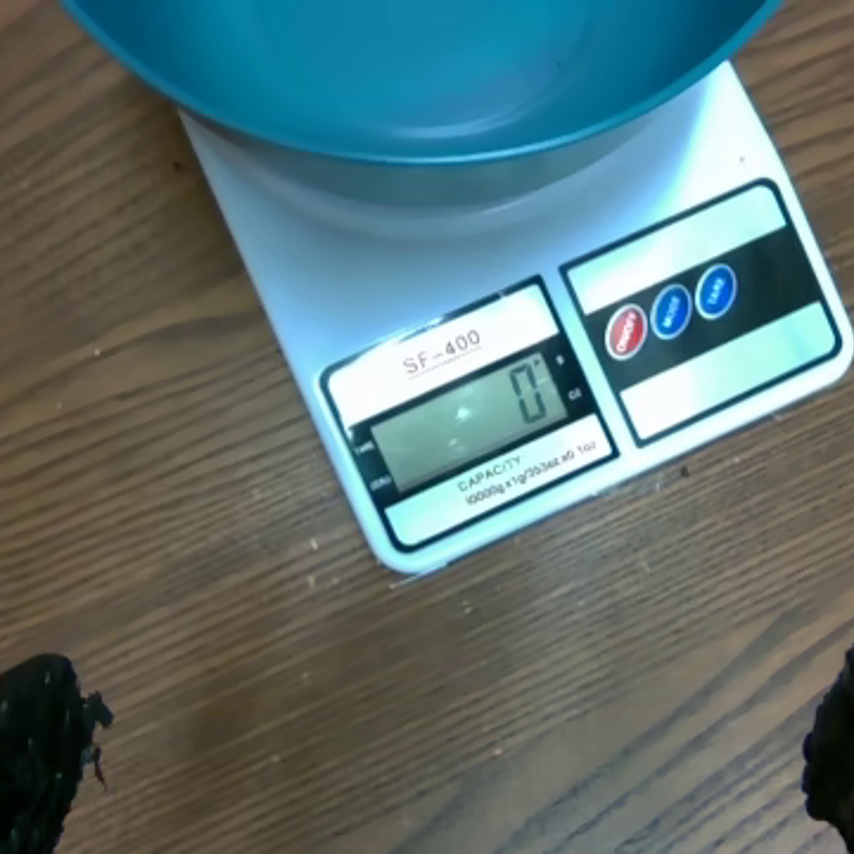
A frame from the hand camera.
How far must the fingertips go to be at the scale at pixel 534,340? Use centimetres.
I'd put it at 13 centimetres.
